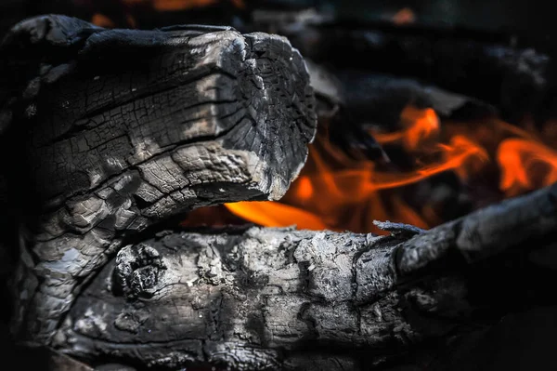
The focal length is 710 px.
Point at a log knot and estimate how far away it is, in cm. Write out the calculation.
Position in the image: (137, 271)
Edge pixels: (123, 294), (151, 246)
Apparent size = √((151 - 123)² + (294 - 246)²) = 56 px
Real size ≈ 3.0 cm
Distance = focal length · real size / apparent size = 710 · 3.0 / 56 = 38.0 cm
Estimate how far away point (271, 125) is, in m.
0.379
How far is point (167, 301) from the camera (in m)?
0.392
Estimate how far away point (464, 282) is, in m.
0.326
